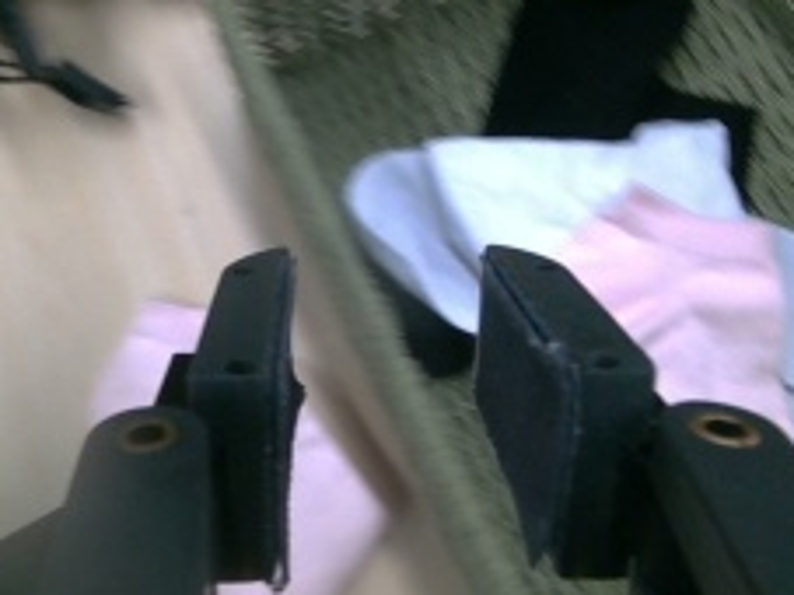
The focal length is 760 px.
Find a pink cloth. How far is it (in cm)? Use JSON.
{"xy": [680, 271], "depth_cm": 30.1}
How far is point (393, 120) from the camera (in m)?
0.366
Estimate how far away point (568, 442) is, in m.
0.075
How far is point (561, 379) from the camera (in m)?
0.075
